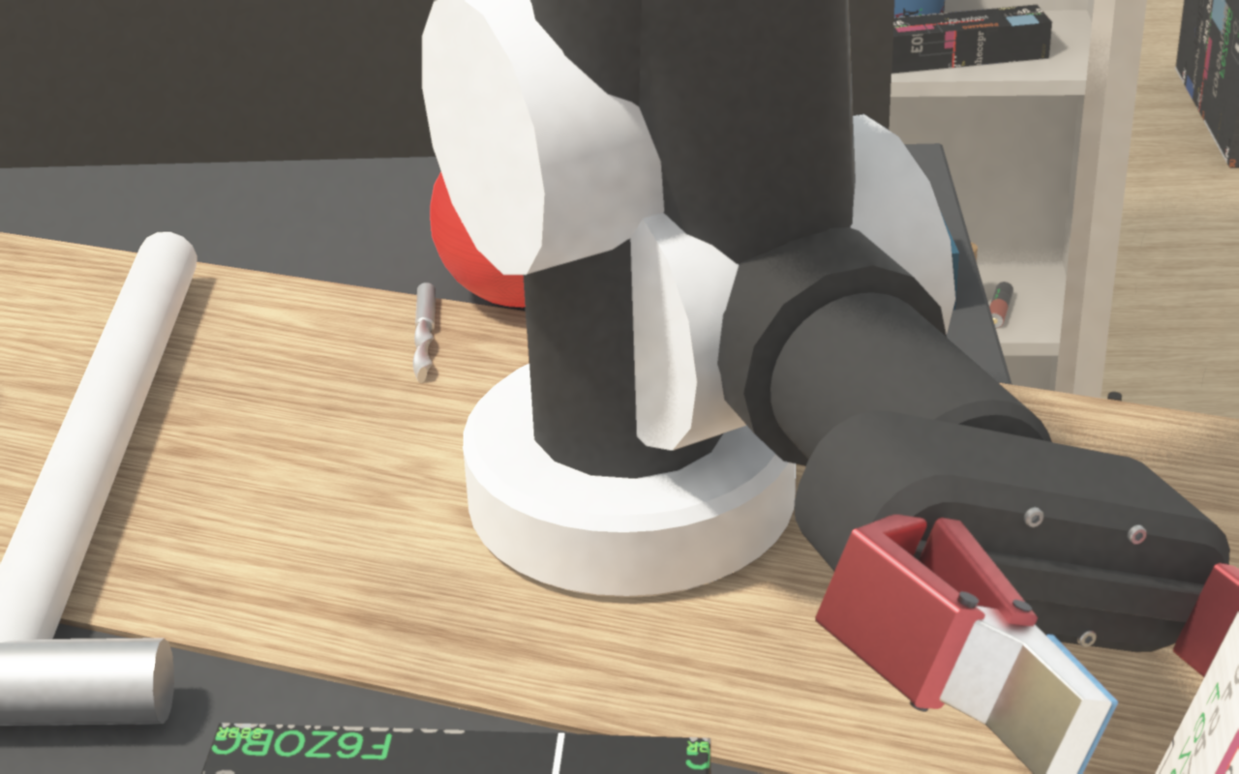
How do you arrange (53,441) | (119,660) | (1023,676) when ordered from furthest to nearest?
1. (53,441)
2. (119,660)
3. (1023,676)

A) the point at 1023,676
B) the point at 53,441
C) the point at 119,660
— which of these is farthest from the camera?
the point at 53,441

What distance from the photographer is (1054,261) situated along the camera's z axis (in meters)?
2.156

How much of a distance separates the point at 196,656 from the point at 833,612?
0.935 feet

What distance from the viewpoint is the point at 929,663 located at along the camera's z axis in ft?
1.476

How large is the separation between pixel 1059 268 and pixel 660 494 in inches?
60.45

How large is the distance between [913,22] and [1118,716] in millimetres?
1337

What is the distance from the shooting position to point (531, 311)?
2.231 ft

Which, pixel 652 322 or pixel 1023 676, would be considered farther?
pixel 652 322

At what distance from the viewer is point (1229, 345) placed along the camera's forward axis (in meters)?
2.561

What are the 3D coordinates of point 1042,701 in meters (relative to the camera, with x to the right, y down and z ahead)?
(0.091, 0.068, 0.438)

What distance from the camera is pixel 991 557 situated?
504 mm

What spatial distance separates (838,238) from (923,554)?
16.0 cm

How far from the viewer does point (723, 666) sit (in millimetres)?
663

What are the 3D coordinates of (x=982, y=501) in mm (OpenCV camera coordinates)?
(90, 28, 502)

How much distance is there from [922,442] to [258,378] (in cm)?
37.7

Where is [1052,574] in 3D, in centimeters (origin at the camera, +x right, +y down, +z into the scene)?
(10.9, 4.7, 51.2)

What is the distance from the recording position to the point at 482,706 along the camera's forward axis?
0.650 meters

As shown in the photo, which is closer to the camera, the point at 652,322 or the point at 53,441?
the point at 652,322

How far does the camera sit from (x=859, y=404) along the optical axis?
568 millimetres

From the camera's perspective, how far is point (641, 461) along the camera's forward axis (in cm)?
68.9

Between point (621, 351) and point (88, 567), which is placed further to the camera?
point (88, 567)

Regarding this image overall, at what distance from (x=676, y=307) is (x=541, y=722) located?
13.9 cm
